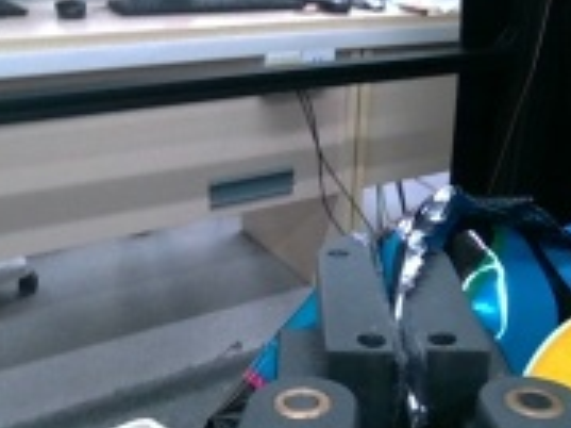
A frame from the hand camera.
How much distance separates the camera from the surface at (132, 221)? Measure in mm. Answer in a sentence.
Measured from the camera, the surface at (132, 221) is 1469 mm away.
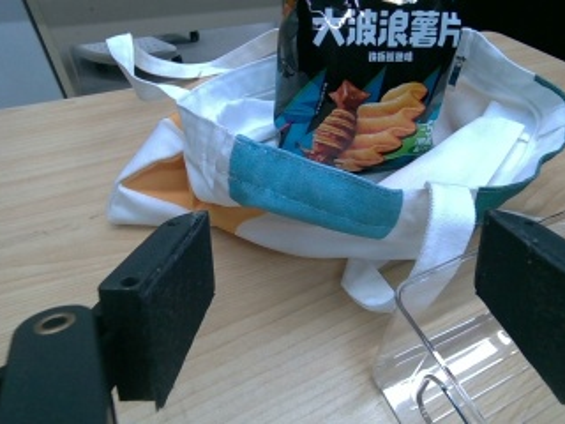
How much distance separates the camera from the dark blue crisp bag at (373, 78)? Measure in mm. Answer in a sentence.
Measured from the camera, the dark blue crisp bag at (373, 78) is 262 mm away.
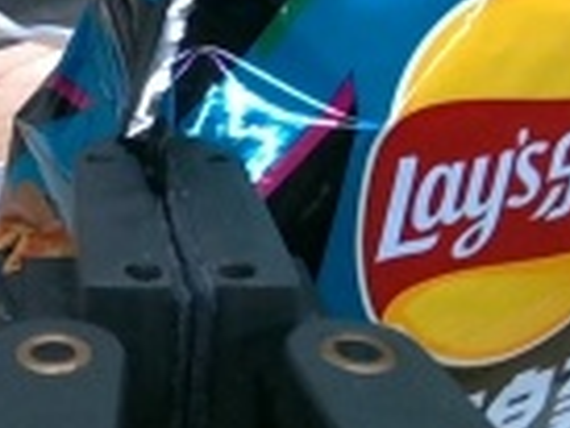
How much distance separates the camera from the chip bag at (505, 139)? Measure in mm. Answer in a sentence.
Measured from the camera, the chip bag at (505, 139) is 149 mm away.
